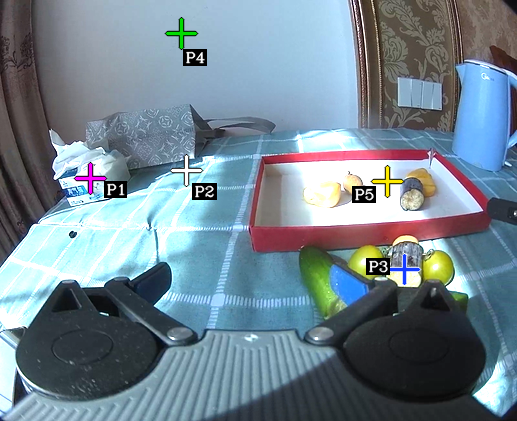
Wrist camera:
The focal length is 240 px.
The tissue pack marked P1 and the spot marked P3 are 0.493 meters apart.
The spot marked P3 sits 0.167 meters from the camera.
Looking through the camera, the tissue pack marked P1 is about 0.382 meters away.
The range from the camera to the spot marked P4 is 0.597 meters.
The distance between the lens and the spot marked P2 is 0.461 meters.
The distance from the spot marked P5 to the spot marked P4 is 0.717 meters.
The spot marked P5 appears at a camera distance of 0.326 meters.
